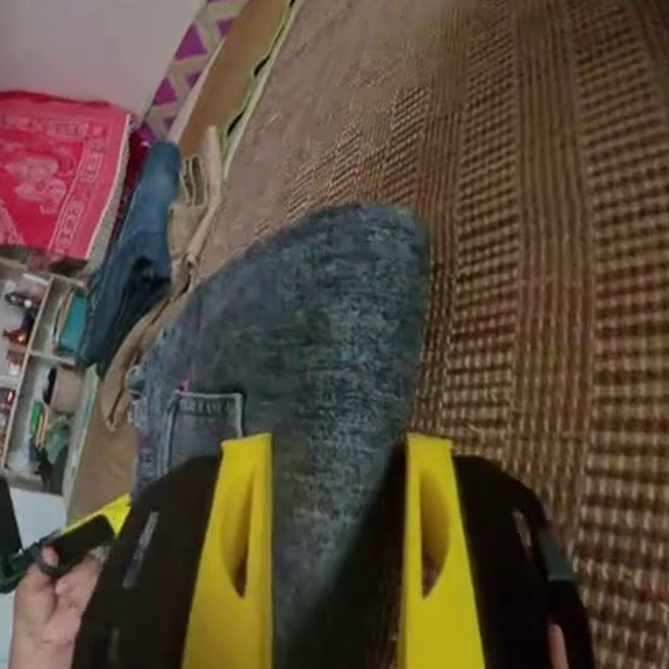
Prompt: Estimate the distance between the camera and the point at (445, 300).
A: 0.21 metres B: 0.33 metres
Response: A

Prompt: What is the distance between the point at (445, 300) and the point at (64, 150), measured point to point?
A: 3.18 metres B: 6.10 metres C: 1.66 metres
Response: A

Prompt: Tell me the distance between the camera and the point at (41, 327).
A: 2.84 metres B: 4.76 metres
Response: A

Prompt: Does the point at (64, 150) lie farther from the camera than the point at (427, 31)?
A: No B: Yes
Response: B

